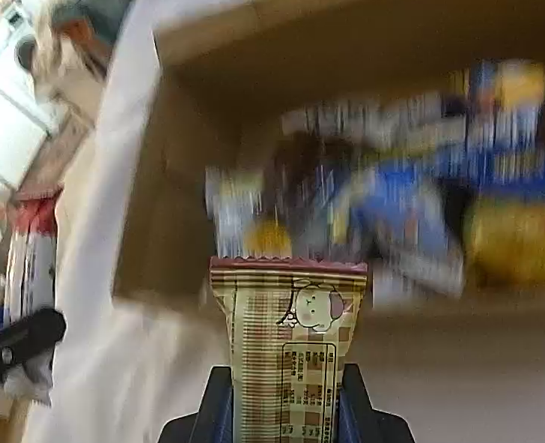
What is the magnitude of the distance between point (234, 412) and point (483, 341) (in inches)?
6.87

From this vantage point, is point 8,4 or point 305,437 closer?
point 305,437

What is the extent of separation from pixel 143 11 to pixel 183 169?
37.4 cm

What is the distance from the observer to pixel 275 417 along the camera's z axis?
0.106 metres

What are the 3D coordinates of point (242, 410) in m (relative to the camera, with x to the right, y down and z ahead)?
(-0.008, 0.047, 0.108)

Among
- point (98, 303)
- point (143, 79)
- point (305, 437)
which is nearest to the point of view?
point (305, 437)

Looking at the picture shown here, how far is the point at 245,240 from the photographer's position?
0.884ft

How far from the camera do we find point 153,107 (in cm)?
31.6

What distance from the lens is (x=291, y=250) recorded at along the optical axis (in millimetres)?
254

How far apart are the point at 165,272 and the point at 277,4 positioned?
0.305 meters

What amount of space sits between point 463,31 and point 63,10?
1.718ft

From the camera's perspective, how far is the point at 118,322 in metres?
0.406

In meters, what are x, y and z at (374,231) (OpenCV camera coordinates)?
(0.054, 0.005, 0.239)

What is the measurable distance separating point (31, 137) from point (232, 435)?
116.00 inches

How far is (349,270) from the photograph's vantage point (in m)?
0.119

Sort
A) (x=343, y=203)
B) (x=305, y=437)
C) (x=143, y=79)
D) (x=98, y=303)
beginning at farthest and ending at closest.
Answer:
(x=143, y=79)
(x=98, y=303)
(x=343, y=203)
(x=305, y=437)

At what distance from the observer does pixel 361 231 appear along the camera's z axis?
245 mm

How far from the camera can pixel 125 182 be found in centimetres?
49.5

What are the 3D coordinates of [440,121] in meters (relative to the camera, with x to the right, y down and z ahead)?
(0.106, -0.065, 0.276)

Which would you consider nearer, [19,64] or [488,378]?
[488,378]

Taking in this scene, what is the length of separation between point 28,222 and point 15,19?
10.062 feet

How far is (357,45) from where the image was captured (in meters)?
0.288

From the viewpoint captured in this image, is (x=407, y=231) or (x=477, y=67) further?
(x=477, y=67)
